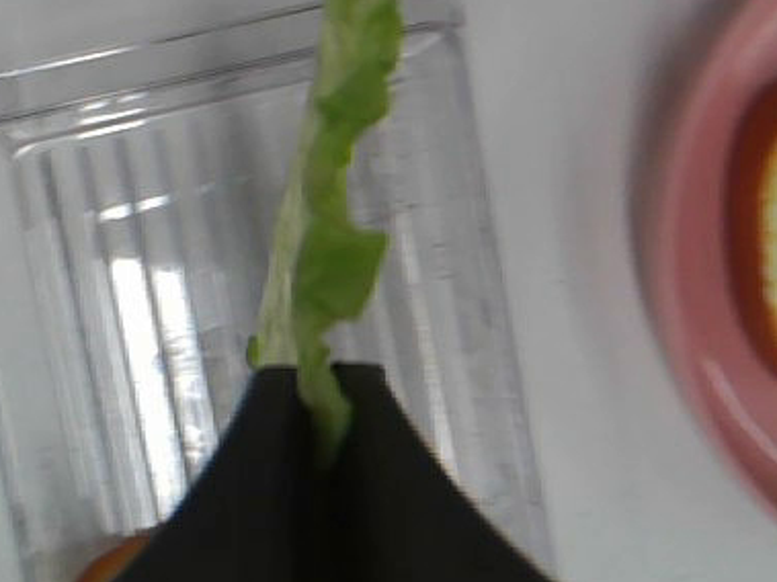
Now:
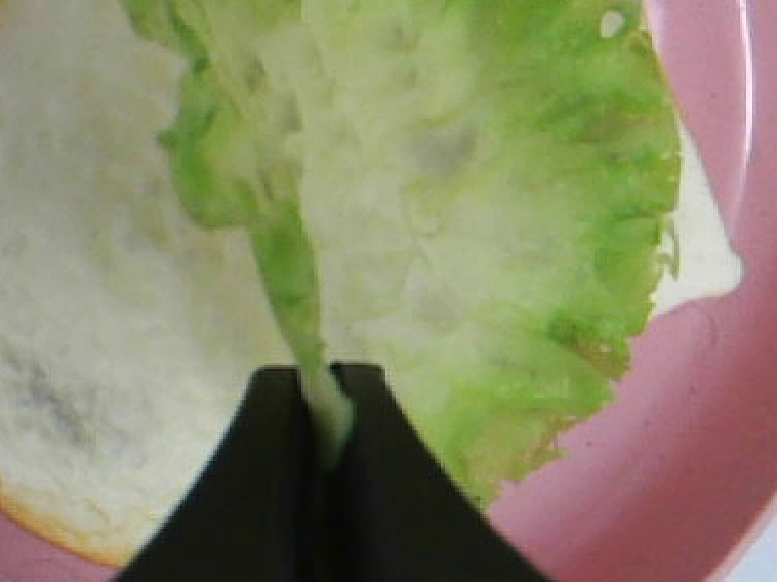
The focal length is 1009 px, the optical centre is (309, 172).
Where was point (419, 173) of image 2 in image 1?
out of view
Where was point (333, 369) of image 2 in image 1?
on the gripper
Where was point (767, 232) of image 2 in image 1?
out of view
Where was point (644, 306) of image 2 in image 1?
out of view
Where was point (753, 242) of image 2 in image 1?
out of view
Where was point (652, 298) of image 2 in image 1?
out of view
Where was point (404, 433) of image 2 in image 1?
on the gripper
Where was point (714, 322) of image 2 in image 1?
out of view
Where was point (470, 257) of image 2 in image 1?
out of view
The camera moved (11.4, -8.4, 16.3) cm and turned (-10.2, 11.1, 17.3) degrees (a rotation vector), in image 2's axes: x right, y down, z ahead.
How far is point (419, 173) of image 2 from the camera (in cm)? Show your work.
Same point in image 1: out of view, so can't triangulate
Estimated depth ≈ 14.8 cm
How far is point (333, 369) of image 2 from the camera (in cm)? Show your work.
Same point in image 1: it moves with the camera, so can't triangulate
Estimated depth ≈ 11.6 cm
